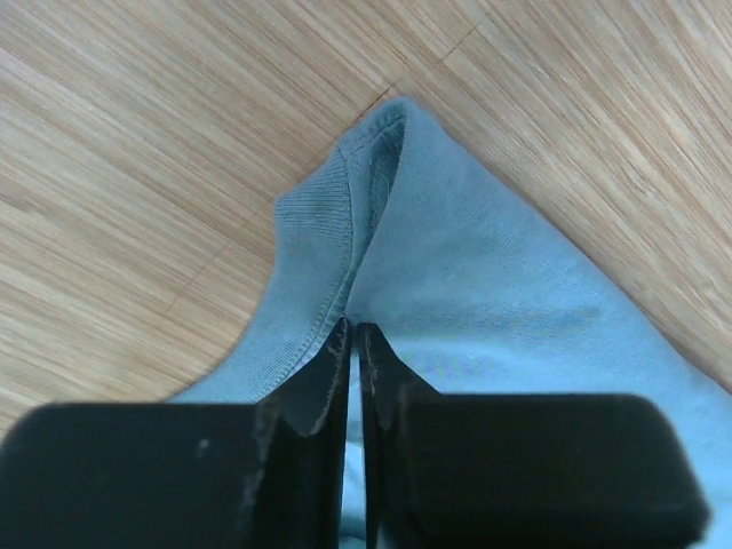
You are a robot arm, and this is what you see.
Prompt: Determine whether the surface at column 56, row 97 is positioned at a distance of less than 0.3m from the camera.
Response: Yep

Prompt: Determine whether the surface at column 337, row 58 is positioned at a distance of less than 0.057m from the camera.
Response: Nope

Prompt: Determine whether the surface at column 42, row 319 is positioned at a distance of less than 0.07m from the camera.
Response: Nope

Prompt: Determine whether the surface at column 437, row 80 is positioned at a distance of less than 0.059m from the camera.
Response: Nope

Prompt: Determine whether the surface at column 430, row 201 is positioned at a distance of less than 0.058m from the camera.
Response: Nope

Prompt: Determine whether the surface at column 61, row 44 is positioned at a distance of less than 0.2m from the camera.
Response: Yep

